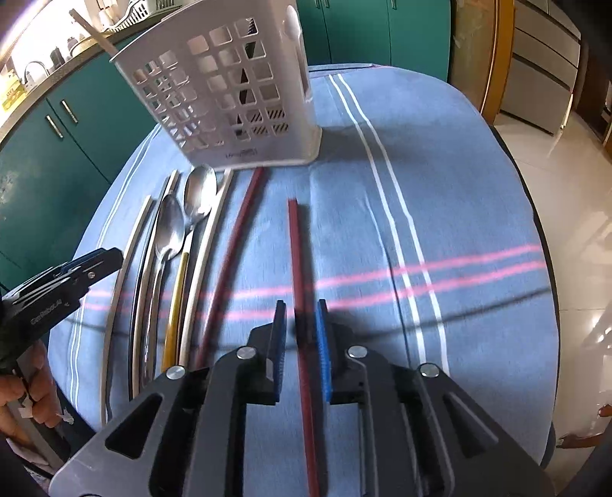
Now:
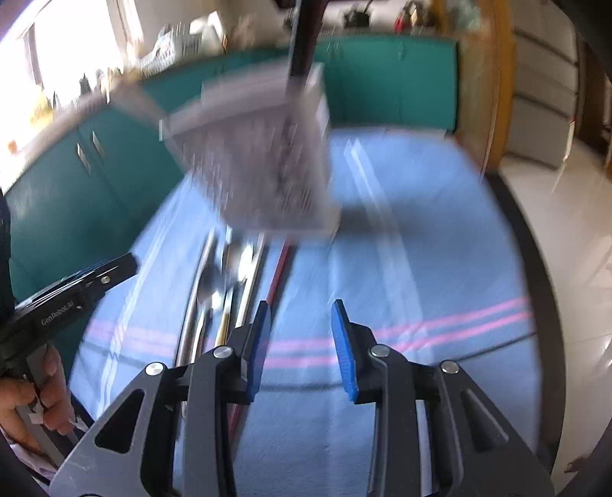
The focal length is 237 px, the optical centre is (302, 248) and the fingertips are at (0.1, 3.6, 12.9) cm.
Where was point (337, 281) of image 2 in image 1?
[316, 211]
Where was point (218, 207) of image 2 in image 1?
[180, 142]
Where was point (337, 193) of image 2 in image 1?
[317, 118]
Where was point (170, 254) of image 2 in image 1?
[131, 202]
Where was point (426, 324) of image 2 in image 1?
[426, 266]
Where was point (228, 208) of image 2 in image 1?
[188, 137]
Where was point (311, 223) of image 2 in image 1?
[285, 148]
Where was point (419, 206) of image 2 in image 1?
[413, 130]
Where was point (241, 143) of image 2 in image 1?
[198, 63]
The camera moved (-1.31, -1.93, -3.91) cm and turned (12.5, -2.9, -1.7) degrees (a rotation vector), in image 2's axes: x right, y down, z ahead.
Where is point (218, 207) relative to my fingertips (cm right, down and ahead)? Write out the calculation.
In image 1: (180, 142)
Lens distortion: too large to triangulate
Depth ≈ 24.6 cm
Right of the camera ≈ -9.2 cm
Down from the camera ≈ -4.5 cm
Offset = (right, down, depth) − fingertips = (-9.2, -4.5, 24.6) − (0.1, 3.6, 12.9) = (-9.3, -8.1, 11.7) cm
Between the fingers? no
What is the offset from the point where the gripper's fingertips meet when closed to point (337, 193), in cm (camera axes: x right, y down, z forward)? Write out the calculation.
In image 1: (317, 118)
Lens distortion: too large to triangulate
Depth ≈ 30.2 cm
Right of the camera ≈ 4.6 cm
Down from the camera ≈ -7.2 cm
Offset = (right, down, depth) − fingertips = (4.6, -7.2, 30.2) − (0.1, 3.6, 12.9) = (4.5, -10.8, 17.3) cm
Between the fingers? no
